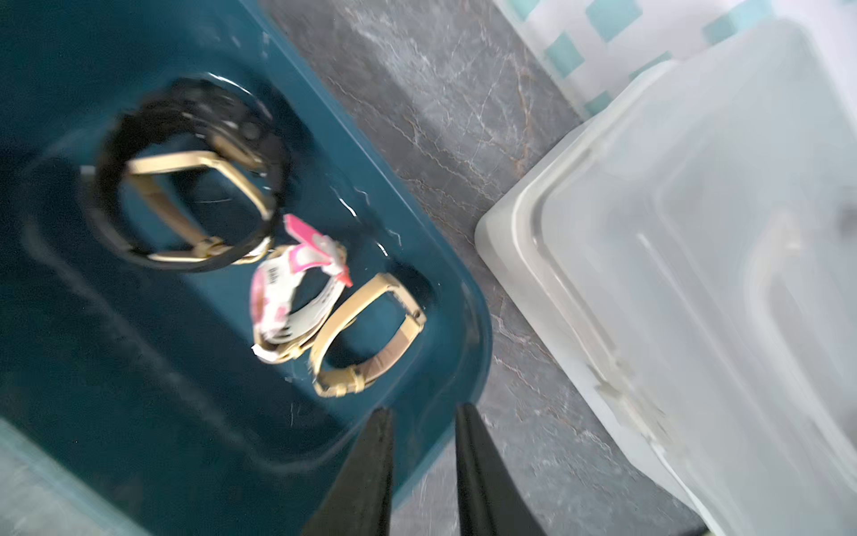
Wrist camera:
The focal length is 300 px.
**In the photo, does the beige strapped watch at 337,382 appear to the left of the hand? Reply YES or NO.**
YES

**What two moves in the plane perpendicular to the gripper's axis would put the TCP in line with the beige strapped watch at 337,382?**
5.1 cm to the left / 5.1 cm down

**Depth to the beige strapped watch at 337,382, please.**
17.8 cm

